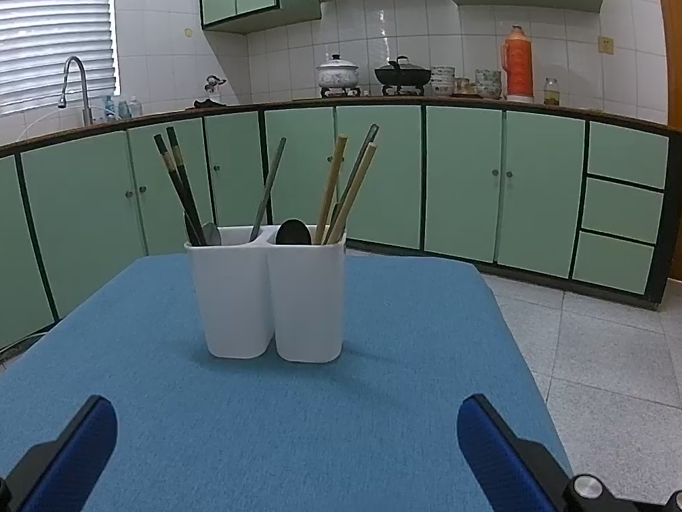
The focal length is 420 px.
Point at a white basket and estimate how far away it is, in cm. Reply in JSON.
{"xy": [231, 280], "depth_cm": 39.2}
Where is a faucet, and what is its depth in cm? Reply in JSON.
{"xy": [76, 60], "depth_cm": 159.2}
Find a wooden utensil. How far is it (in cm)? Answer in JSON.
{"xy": [337, 228], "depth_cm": 36.8}
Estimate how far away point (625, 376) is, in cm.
100.9
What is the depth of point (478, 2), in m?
1.639
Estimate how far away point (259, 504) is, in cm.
26.1
